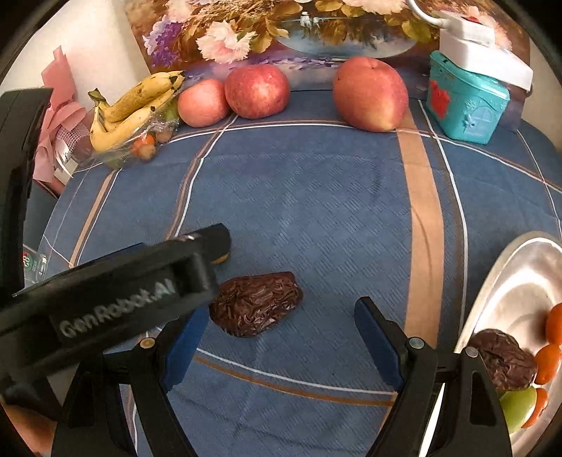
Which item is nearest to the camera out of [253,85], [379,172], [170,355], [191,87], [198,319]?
[170,355]

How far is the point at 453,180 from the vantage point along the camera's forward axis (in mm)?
127

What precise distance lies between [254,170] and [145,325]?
6.08 inches

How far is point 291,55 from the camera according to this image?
189 mm

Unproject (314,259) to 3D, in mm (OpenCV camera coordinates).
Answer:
(22, 12, 134)

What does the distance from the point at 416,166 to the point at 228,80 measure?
21.1 centimetres

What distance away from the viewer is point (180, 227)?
0.176 meters

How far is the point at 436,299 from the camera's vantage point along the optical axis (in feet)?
0.340

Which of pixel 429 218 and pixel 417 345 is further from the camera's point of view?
pixel 429 218

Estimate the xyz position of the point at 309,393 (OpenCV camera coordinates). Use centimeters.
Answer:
(1.7, 9.0, 10.4)

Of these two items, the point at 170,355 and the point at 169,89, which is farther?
the point at 169,89

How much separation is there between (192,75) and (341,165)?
10.48 inches

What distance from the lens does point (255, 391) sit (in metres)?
0.111

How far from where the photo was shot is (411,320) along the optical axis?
4.13 inches

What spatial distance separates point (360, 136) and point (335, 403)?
20.6 cm

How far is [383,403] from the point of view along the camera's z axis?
0.295 ft

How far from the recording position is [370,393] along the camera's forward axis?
0.095 metres
